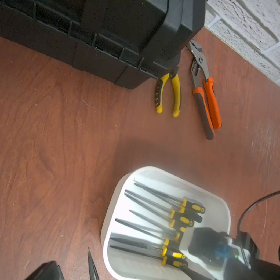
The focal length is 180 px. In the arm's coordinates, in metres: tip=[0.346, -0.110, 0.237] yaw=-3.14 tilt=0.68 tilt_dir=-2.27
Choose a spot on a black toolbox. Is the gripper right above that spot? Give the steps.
Black toolbox: pixel (112, 32)
Spot straight below the gripper: (78, 202)
Error right in the image ≈ 0.016 m
Error up in the image ≈ 0.192 m
Image right, in the arm's axes = (cos(yaw), sin(yaw)) = (cos(-3.14), sin(-3.14)) = (-1.000, -0.002)
Image up, in the arm's axes = (-sin(yaw), cos(yaw)) = (0.002, -1.000)
Move = error right × image right + error up × image up = 0.016 × (-1.000, -0.002) + 0.192 × (0.002, -1.000) = (-0.016, -0.192) m
Target = tip + move = (0.346, -0.110) + (-0.016, -0.192) = (0.330, -0.302) m
Distance to move = √((-0.016)² + (-0.192)²) = 0.193 m
Lined up (within 0.02 m)? 0.193 ≥ 0.02, so no
